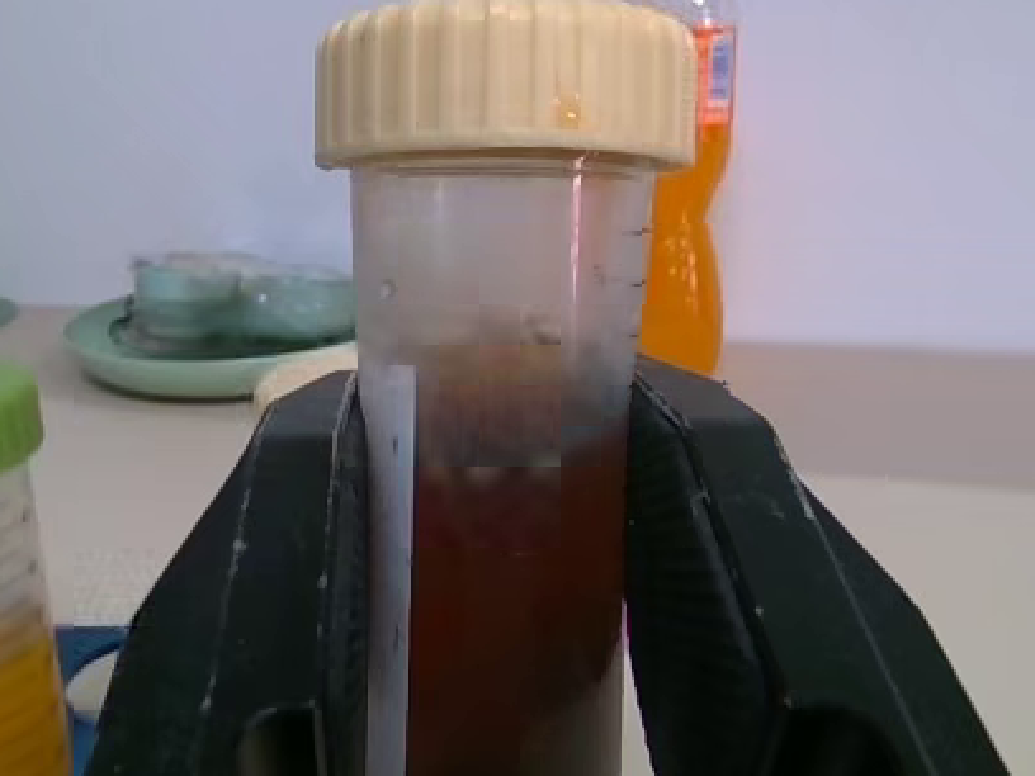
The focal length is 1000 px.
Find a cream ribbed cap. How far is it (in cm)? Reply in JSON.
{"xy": [485, 72], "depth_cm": 7.5}
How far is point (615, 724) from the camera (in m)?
0.09
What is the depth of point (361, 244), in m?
0.09
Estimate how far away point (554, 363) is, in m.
0.08
